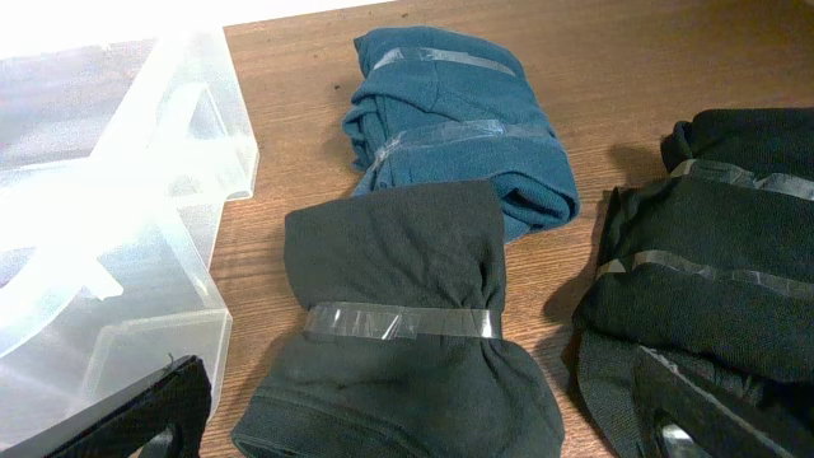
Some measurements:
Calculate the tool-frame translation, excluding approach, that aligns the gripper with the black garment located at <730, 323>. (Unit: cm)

The gripper should go 14.0 cm to the right and 3.9 cm down.

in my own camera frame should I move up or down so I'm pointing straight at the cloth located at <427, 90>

Move up in the image.

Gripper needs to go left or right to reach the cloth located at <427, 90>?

right

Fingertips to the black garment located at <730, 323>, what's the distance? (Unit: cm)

roughly 16.2 cm

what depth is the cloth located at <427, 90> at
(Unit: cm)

About 27.3 cm from the camera.

